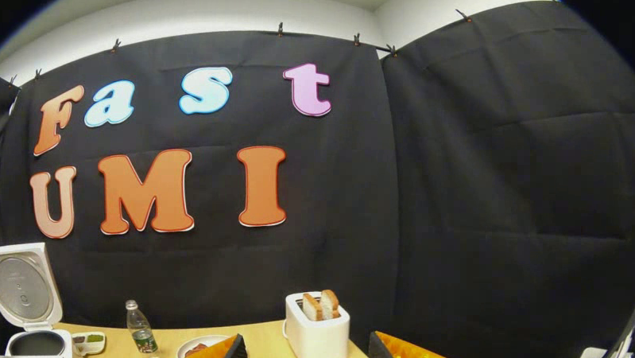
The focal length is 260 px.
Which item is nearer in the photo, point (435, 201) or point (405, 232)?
point (435, 201)

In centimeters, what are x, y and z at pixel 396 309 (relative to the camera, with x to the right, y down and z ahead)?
(33.6, 59.1, 88.4)

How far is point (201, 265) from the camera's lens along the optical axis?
2.463 feet

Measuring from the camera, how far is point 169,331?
23.38 inches

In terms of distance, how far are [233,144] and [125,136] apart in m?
0.410

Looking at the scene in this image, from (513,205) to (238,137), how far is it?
0.909 meters

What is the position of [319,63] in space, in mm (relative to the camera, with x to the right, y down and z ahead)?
(17, -579, 1015)

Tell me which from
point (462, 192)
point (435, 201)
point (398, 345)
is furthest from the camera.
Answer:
point (435, 201)

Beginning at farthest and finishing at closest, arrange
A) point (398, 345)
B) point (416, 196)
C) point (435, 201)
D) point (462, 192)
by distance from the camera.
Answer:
point (416, 196)
point (435, 201)
point (462, 192)
point (398, 345)

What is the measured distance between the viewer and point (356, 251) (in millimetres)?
927

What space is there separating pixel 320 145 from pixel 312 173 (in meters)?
0.127

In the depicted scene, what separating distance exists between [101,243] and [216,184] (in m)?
0.502

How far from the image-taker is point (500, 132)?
63.5 centimetres

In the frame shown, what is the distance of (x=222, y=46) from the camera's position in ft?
2.912

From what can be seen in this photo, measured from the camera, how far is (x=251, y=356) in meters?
0.503

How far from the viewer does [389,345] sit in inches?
4.13

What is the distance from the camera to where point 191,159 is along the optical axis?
790mm

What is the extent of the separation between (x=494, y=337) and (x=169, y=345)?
1007 millimetres

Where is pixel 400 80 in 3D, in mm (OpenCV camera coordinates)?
(370, -518, 1042)

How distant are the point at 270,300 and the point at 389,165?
758 millimetres

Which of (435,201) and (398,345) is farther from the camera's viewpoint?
(435,201)

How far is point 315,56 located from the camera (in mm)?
1013
